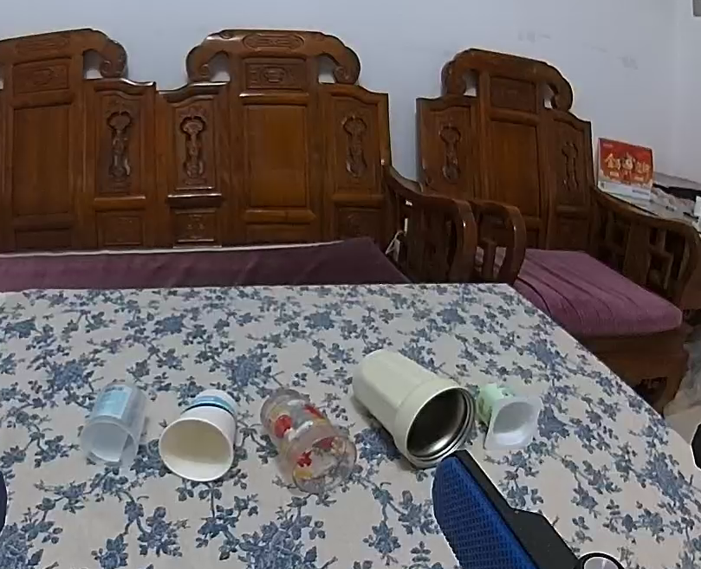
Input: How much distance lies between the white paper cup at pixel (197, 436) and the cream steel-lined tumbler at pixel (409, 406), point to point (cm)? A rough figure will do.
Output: 21 cm
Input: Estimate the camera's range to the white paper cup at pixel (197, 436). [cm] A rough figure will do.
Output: 46 cm
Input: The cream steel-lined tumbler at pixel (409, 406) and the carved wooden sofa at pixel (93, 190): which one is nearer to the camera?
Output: the cream steel-lined tumbler
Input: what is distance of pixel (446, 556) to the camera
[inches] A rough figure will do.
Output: 17 in
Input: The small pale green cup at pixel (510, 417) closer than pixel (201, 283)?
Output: yes
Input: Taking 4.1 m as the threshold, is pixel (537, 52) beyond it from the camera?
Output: no
